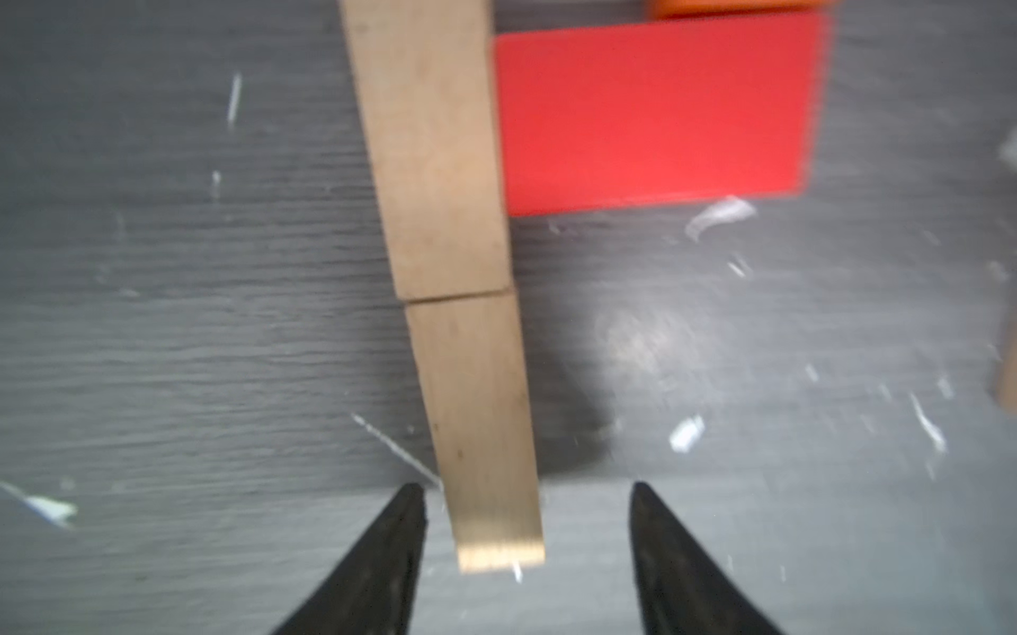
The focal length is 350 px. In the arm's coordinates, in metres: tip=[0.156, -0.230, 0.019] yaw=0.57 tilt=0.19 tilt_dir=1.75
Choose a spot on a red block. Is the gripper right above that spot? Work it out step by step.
Red block: at (651, 113)
Going straight down, the gripper lands at: (518, 505)
Gap right in the image ≈ 0.026 m
Gap up in the image ≈ 0.089 m
Image right, in the arm's axes = (cos(yaw), sin(yaw)) = (cos(0.57), sin(0.57)) = (0.842, 0.540)
Image up, in the arm's axes = (-sin(yaw), cos(yaw)) = (-0.540, 0.842)
Move = gap right × image right + gap up × image up = 0.026 × (0.842, 0.540) + 0.089 × (-0.540, 0.842) = (-0.026, 0.089) m
Goal = tip + move = (0.156, -0.230) + (-0.026, 0.089) = (0.130, -0.141) m
Distance to move = √((-0.026)² + 0.089²) = 0.093 m
Lined up (within 0.02 m)? 0.093 ≥ 0.02, so no
